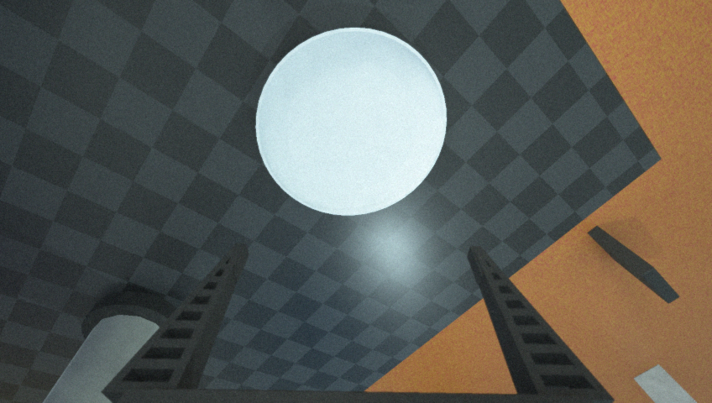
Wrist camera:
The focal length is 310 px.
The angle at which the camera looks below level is 58 deg.
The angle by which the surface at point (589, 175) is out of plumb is 90 deg.
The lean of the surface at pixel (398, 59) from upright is 69 deg.
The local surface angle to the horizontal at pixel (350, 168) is 0 deg.
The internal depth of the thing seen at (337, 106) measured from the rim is 10 mm.
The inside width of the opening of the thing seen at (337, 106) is 149 mm.
